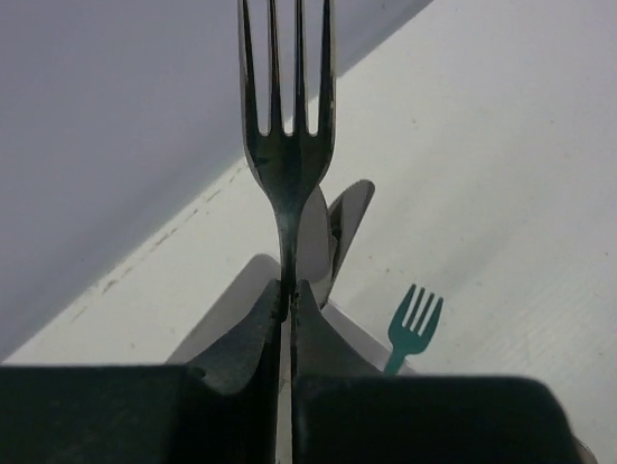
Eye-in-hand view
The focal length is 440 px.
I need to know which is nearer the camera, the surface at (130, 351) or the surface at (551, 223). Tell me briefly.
The surface at (551, 223), it seems.

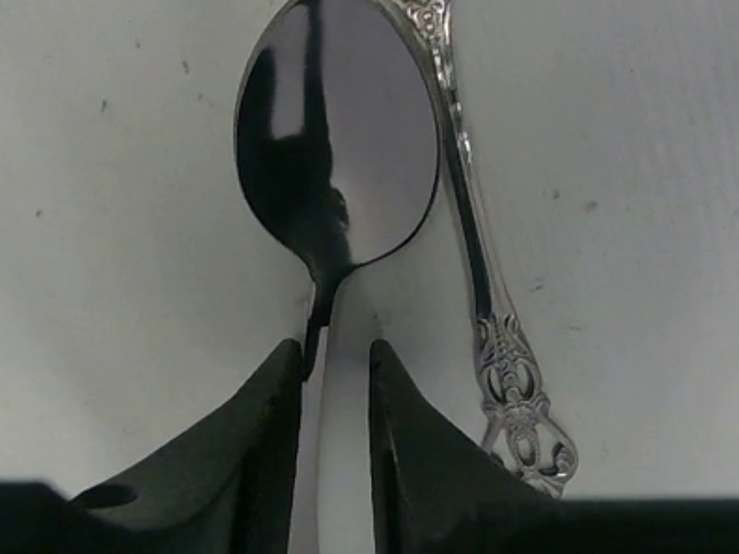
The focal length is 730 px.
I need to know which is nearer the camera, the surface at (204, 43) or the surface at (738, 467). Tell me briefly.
The surface at (204, 43), it seems.

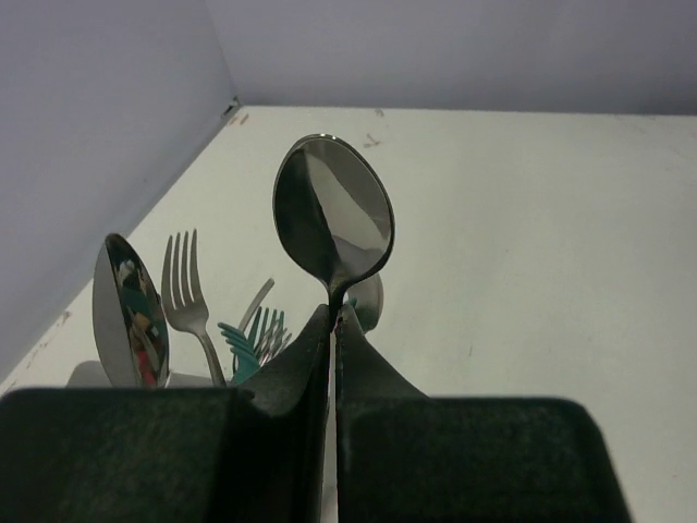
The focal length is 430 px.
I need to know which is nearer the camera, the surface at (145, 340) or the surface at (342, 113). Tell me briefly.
The surface at (145, 340), it seems.

